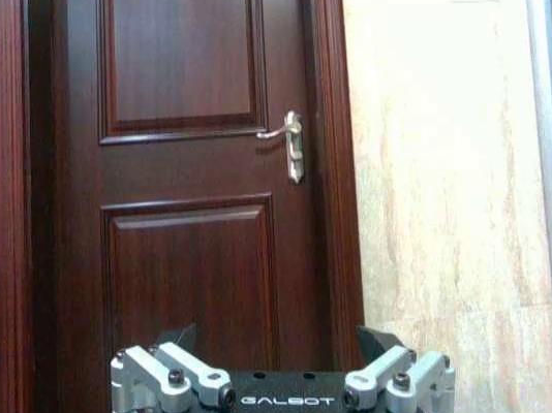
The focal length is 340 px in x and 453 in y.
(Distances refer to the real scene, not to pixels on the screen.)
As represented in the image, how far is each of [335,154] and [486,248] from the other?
40.0 centimetres

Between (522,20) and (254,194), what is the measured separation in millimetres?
764

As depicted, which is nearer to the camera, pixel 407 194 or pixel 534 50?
pixel 407 194

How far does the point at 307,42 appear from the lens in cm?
90.2

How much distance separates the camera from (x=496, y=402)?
0.785 m

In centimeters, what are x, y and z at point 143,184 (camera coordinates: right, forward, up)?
(-34.0, 84.9, 4.3)

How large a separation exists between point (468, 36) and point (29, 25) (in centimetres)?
106.6

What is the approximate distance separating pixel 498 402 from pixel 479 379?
2.30 inches

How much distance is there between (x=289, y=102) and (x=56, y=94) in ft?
1.980

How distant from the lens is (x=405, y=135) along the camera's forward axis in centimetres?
83.8

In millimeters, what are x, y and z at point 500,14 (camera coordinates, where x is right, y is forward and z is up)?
(574, 901, 368)

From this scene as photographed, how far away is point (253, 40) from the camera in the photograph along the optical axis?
920 millimetres

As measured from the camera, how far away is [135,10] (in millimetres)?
891

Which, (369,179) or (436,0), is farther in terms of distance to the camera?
(436,0)

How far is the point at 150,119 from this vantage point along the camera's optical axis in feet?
2.844

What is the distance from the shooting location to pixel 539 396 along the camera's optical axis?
0.795 m

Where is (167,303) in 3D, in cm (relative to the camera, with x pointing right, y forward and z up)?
(-27.2, 83.0, -18.2)

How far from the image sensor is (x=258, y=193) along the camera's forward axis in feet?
2.887

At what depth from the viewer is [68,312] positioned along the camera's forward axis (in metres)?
0.797

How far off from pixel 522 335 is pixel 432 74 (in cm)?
51.3

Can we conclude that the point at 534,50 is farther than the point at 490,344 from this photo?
Yes
